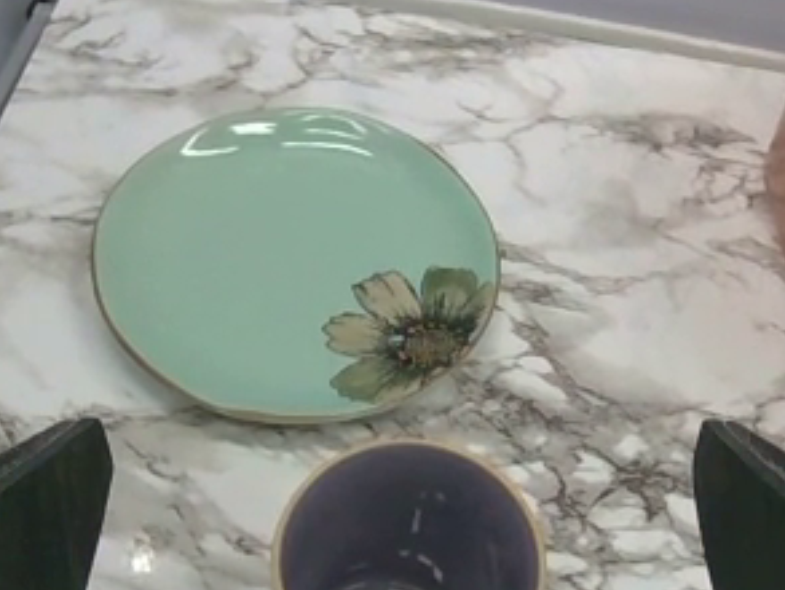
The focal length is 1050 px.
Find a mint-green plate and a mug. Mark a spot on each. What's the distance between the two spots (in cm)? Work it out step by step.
Mint-green plate: pixel (290, 261), depth ≈ 53.0 cm
Mug: pixel (411, 551), depth ≈ 38.5 cm
Offset across the image ≈ 13.1 cm
Depth offset = 53.0 − 38.5 = 14.5 cm
Total distance = √(offset across the image² + depth offset²) = √(13.1² + 14.5²) = 19.5 cm
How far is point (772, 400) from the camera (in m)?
0.527
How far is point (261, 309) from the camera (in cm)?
50.9
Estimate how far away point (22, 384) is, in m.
0.477
